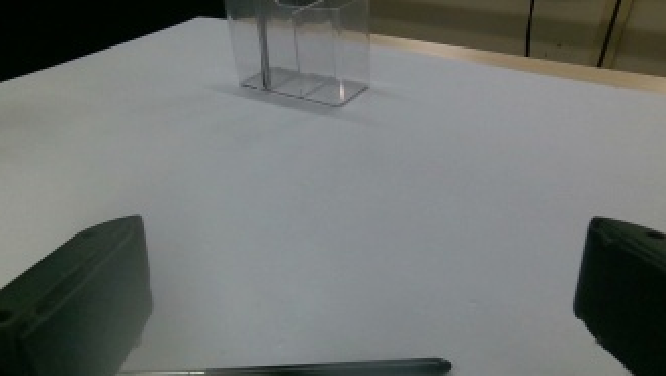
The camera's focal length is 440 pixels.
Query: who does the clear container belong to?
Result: i can't tell who owns it from a photo.
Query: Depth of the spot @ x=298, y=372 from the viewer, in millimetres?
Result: 184 millimetres
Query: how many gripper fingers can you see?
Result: there are two, one on each side.
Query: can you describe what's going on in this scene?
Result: a gripper's two dark fingers are open over a white tabletop. a clear plastic holder with dividers stands toward the back, and a thin, dark stick-like object lies at the bottom edge of the view. the background is mostly dark on the left, with a tan edge and some panels on the right.
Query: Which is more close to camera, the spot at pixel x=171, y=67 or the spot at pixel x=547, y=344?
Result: the spot at pixel x=547, y=344
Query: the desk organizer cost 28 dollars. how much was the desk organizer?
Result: it cost 28 dollars.
